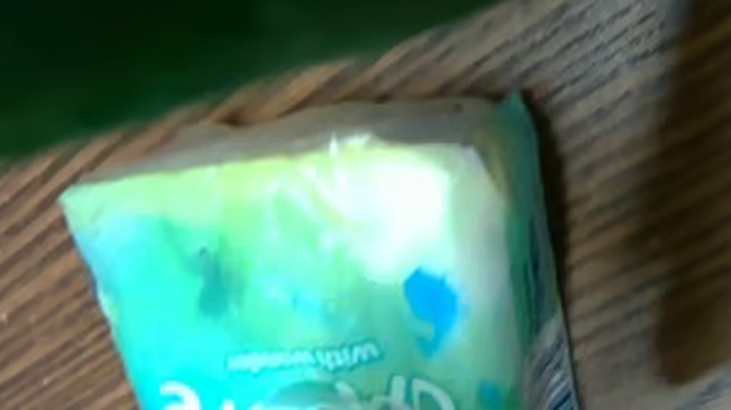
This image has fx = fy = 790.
Does the gap between the lens and point (613, 214) exceed 0.057 metres?
yes
Please determine how far apart point (159, 306) and point (613, 214) are.
It comes to 0.057 metres.
Camera-to-point (511, 15) range?
Depth: 0.095 metres.
Tell me how far into the scene point (302, 86) sits, measured from the camera.
0.110 metres or so.
How far away does point (261, 95) sit from the point where this was shot?
Roughly 0.113 metres from the viewpoint.
distance from camera to point (535, 270)?
The depth is 0.091 metres.
At what distance from the camera does point (214, 25) appear?
Looks like 0.110 metres.
